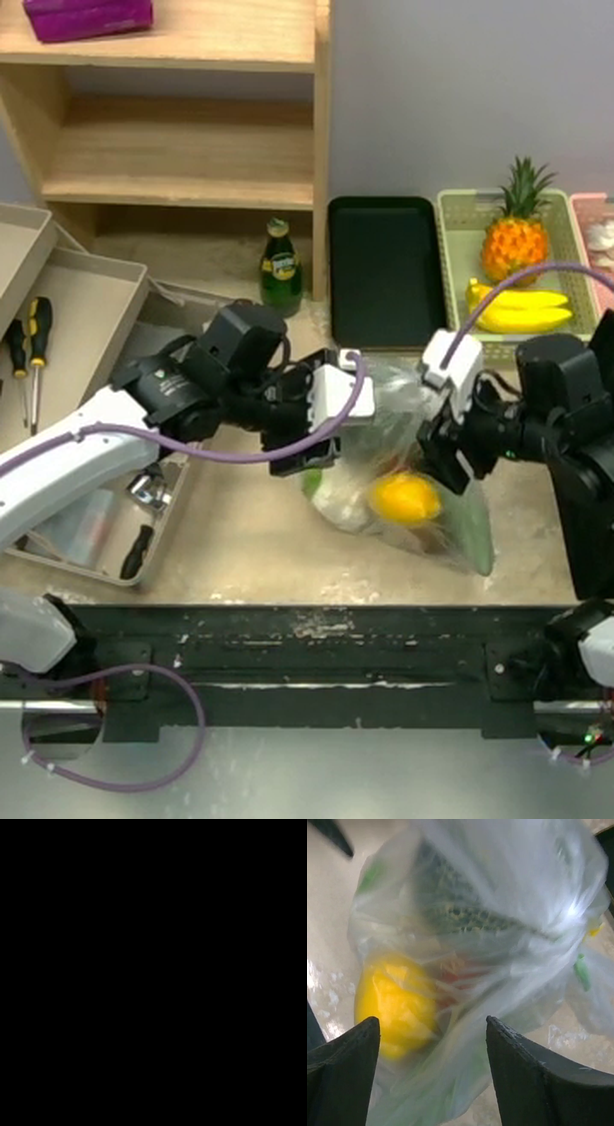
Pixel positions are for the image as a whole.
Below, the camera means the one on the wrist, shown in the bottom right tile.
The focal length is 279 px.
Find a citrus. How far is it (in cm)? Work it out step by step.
Pixel: (393, 1001)
Endpoints: (366, 965), (426, 1044)
Apparent span = √((426 - 366)² + (1044 - 965)²) = 99 px
Physical span ≈ 7.4 cm
Depth = focal length · physical span / apparent span = 279 · 7.4 / 99 = 20.9 cm
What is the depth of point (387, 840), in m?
0.348
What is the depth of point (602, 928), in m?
0.352
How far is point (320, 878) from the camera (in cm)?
34.0
